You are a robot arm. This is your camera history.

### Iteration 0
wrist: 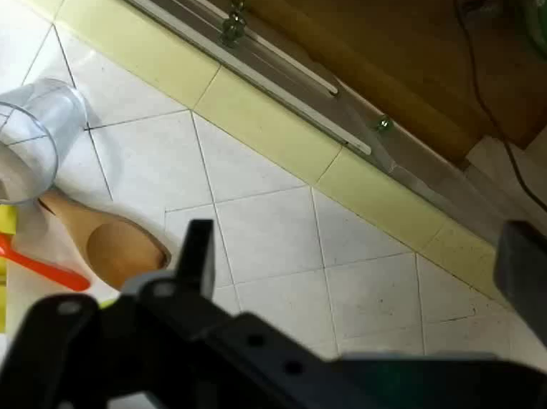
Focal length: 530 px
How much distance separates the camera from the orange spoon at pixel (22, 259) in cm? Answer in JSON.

{"result_cm": 55.3}

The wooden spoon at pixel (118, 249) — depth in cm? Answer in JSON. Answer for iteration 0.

{"result_cm": 57.3}

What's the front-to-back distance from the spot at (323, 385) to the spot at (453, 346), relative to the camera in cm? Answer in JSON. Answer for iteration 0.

{"result_cm": 60.9}


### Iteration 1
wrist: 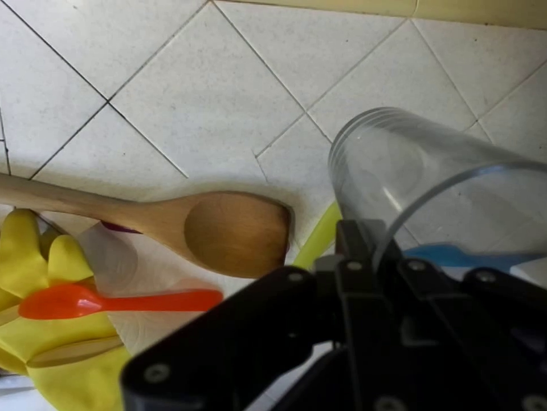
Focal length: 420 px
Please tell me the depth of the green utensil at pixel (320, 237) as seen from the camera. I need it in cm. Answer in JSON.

{"result_cm": 37.3}

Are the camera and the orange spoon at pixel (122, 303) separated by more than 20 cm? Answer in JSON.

{"result": true}

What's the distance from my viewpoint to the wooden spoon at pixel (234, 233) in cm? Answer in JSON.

{"result_cm": 34.7}

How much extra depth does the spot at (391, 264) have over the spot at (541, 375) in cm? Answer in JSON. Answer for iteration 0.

{"result_cm": 53.6}

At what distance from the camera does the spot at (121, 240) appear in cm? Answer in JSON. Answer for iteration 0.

{"result_cm": 57.3}

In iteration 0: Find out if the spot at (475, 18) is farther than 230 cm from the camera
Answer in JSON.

{"result": false}

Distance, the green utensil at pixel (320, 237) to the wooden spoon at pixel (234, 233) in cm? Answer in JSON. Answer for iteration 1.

{"result_cm": 7.8}

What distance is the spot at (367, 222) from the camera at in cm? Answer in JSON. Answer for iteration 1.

{"result_cm": 16.7}

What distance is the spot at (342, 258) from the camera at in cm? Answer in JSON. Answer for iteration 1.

{"result_cm": 13.3}

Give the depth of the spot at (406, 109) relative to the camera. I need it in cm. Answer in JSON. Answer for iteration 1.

{"result_cm": 35.1}

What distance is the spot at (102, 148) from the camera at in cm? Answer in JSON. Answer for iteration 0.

{"result_cm": 54.7}

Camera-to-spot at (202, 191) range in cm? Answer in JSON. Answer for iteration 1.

{"result_cm": 35.3}

